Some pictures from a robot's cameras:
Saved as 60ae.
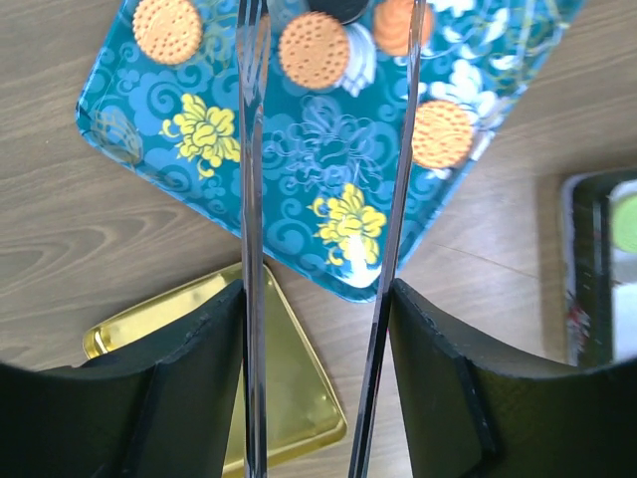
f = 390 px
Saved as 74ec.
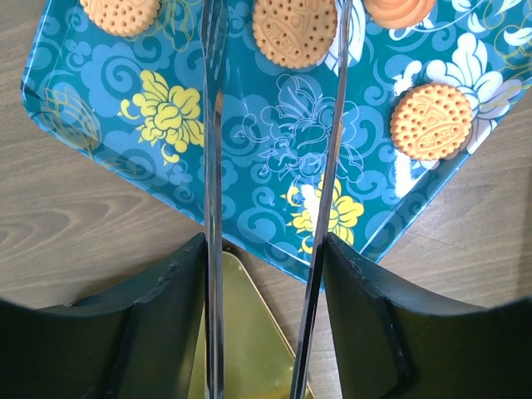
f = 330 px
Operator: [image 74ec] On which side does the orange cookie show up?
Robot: right
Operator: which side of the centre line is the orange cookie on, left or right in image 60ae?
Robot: left
